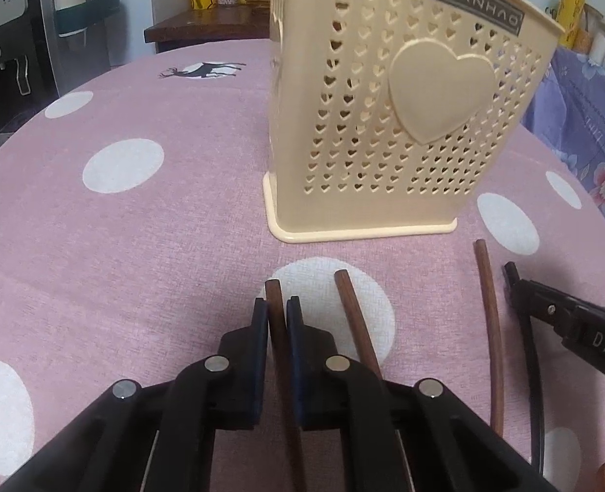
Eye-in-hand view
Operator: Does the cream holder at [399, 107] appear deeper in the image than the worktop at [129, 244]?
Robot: No.
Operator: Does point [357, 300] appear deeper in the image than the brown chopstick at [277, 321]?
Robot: Yes.
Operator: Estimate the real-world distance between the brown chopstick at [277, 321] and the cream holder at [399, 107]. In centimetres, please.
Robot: 10.4 cm or so.
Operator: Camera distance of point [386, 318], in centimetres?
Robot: Approximately 14.9 cm.
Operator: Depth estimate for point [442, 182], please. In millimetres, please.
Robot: Its depth is about 154 mm.
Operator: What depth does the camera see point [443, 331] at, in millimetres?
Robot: It's roughly 147 mm from the lens.
